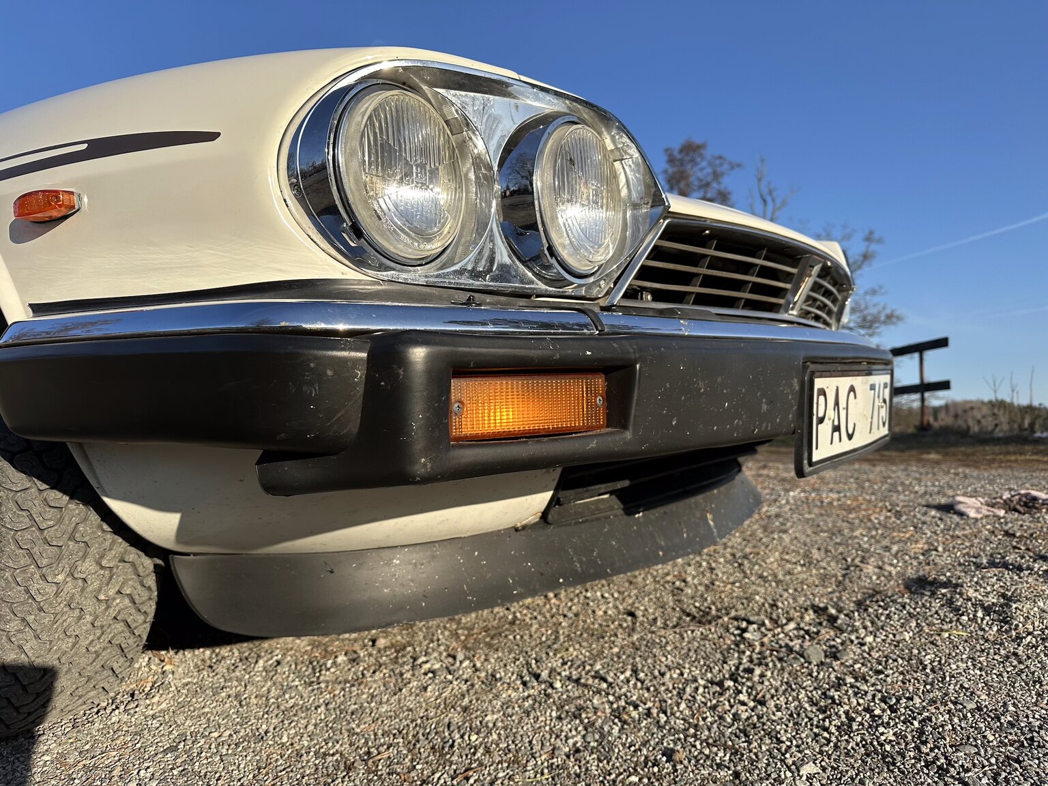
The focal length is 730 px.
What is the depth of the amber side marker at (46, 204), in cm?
73.5
